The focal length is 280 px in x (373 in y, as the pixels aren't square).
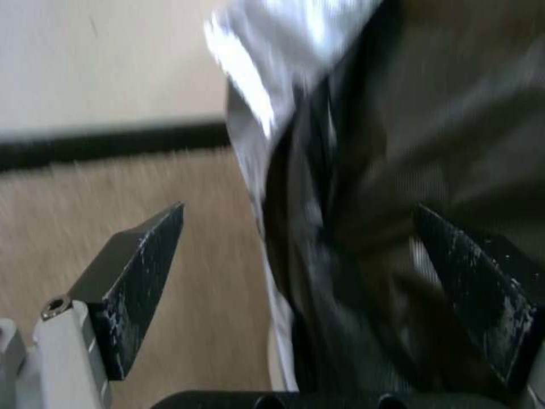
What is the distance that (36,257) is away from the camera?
13.67 inches

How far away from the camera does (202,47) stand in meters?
0.36

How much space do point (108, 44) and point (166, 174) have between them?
0.15 m

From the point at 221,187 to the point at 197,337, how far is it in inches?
7.02

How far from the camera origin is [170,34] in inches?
13.39

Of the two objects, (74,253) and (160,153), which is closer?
(74,253)

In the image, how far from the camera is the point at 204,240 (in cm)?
39.6

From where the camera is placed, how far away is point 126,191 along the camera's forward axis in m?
0.41

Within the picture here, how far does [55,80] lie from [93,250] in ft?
0.55

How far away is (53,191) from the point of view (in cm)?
38.8

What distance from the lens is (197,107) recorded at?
42.4 cm

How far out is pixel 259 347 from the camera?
343 millimetres

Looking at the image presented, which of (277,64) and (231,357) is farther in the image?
(231,357)

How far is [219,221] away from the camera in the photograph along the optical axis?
16.36 inches

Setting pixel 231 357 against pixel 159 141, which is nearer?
pixel 231 357

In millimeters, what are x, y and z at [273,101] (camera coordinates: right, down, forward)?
(0, -41, 144)

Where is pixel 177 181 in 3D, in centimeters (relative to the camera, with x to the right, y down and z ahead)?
(-14.9, -2.8, 43.3)

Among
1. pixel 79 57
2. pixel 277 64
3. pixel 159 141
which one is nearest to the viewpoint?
pixel 277 64

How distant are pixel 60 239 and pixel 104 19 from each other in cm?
21.9

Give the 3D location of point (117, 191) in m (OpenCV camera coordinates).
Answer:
(-0.230, -0.016, 0.406)

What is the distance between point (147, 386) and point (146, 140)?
26.7cm

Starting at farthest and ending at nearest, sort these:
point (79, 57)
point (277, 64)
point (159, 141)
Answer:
point (159, 141), point (79, 57), point (277, 64)

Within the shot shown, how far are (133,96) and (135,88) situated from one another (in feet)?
0.04
